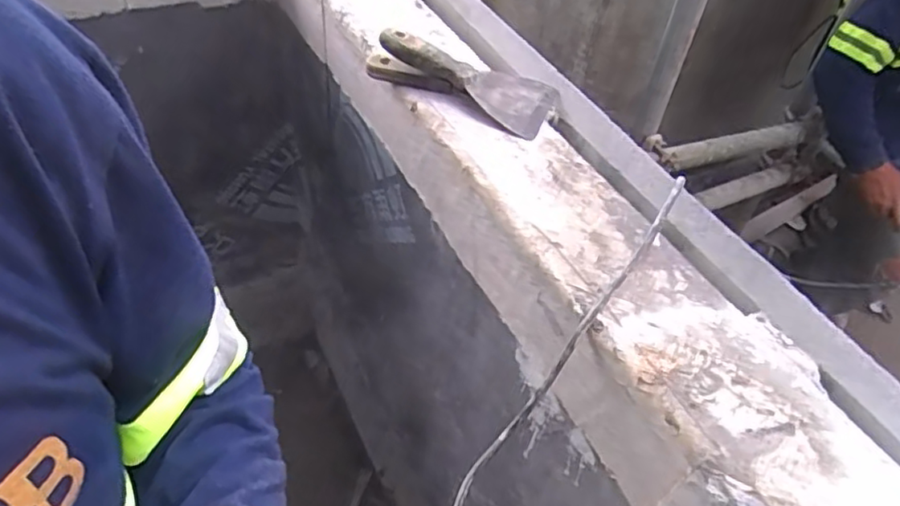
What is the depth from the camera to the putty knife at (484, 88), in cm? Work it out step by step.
Edges: (379, 34), (545, 117)
True size across the line of sight: about 20.3 cm
Size in pixels = sqrt((545 - 379)^2 + (117 - 34)^2) = 186 px
Focal length: about 620 px
Depth = focal length * true size / size in pixels = 620 * 20.3 / 186 = 67.7 cm
